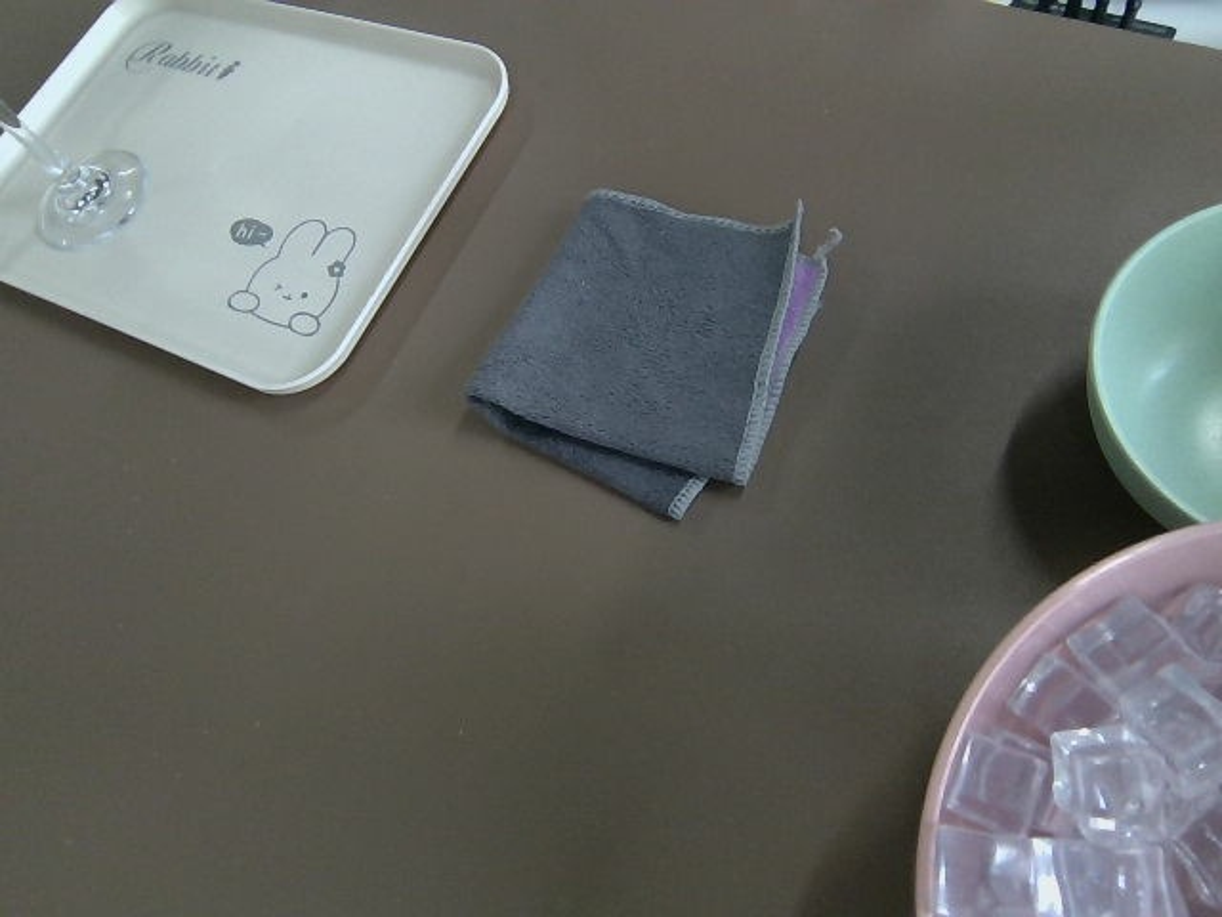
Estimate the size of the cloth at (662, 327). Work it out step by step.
Real size ≈ 13.4 cm
Opposite edges: (586, 474), (719, 218)
Size in the image = √((719 − 586)² + (474 − 218)²) = 288 px
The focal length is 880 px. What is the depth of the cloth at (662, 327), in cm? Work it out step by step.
Distance = focal length × real size / size in the image = 880 × 13.4 / 288 = 40.9 cm
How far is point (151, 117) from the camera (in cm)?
52.9
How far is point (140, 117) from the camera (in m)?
0.53
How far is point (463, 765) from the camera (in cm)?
33.6
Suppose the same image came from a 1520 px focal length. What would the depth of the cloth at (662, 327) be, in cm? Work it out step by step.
Distance = focal length × real size / size in the image = 1520 × 13.4 / 288 = 70.7 cm
